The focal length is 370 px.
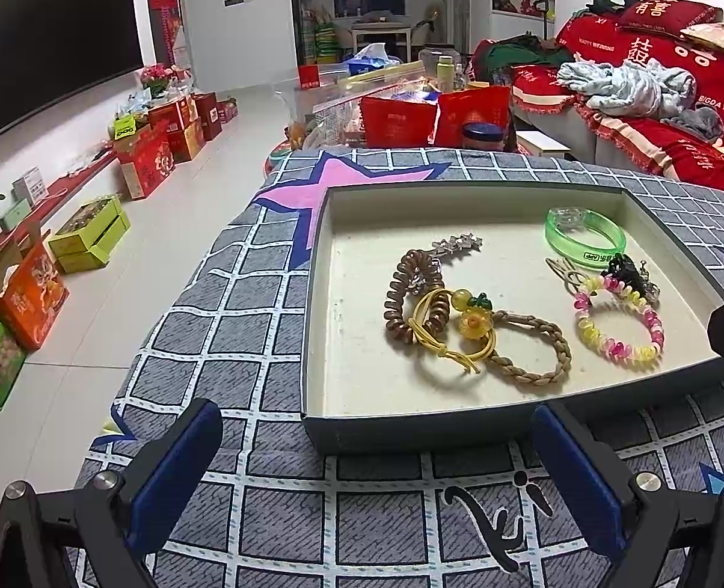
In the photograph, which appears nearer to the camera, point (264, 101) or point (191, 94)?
point (191, 94)

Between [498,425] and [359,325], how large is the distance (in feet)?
0.348

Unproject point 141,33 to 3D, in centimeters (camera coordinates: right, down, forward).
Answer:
(-182.1, -211.3, 206.1)

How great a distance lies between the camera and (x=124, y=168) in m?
1.691

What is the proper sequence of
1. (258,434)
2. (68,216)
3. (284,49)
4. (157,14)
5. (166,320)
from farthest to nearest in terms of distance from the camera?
1. (284,49)
2. (157,14)
3. (68,216)
4. (166,320)
5. (258,434)

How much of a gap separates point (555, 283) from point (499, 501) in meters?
0.162

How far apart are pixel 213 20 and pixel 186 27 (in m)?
0.375

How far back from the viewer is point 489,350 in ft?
0.628

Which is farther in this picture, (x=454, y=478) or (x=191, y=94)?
(x=191, y=94)

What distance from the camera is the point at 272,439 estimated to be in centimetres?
17.2

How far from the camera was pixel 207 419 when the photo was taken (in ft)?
0.297

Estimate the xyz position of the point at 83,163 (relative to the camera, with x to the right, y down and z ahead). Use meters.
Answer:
(-1.600, -0.744, 1.587)

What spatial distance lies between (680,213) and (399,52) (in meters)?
5.795

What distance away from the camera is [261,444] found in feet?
0.557

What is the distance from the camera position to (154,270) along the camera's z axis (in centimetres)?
128.6

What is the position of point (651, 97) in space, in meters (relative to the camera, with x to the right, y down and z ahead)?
(1.169, -0.807, 1.005)

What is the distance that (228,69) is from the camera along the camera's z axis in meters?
3.856

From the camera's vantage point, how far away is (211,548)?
128 millimetres

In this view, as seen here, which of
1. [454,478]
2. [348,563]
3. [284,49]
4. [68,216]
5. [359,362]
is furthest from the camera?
[284,49]

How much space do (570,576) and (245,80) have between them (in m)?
5.068

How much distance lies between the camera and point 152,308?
1.119 meters

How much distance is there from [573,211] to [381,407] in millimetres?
249

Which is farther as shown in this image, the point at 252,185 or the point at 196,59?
the point at 196,59
